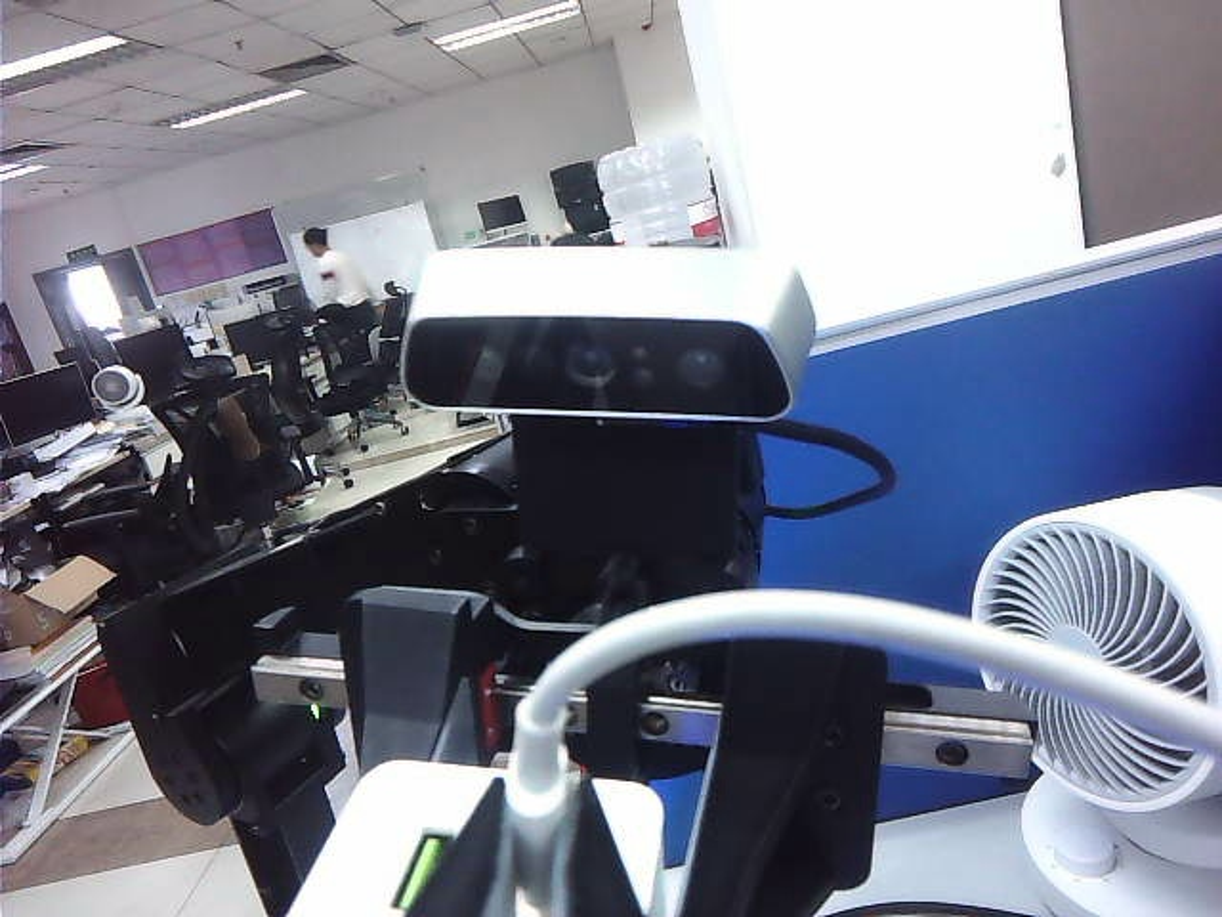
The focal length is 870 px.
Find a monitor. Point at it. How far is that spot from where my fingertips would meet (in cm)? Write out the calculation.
Where the fingertips would meet: at (540, 794), depth ≈ 9.6 cm
Monitor: at (48, 402), depth ≈ 389.5 cm
Ahead = object depth − fingertip depth = 389.5 − 9.6 = 379.9 cm
Right of the fingertips ≈ -255.0 cm
Down from the fingertips ≈ -27.6 cm
Distance = √(ahead² + right² + down²) = √(379.9² + (-255.0)² + (-27.6)²) = 458.4 cm
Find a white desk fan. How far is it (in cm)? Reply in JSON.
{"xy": [1114, 581], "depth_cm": 54.9}
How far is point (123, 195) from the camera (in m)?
6.033
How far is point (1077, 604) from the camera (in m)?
0.575
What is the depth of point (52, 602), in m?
2.716
